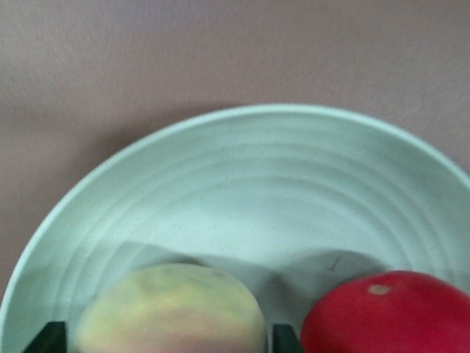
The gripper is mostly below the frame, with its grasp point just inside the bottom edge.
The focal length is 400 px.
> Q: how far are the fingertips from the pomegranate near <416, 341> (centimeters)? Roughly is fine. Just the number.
9
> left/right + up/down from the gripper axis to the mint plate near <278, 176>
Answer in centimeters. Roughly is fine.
right: 5 / up: 7
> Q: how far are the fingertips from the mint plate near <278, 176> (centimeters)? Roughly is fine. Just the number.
8
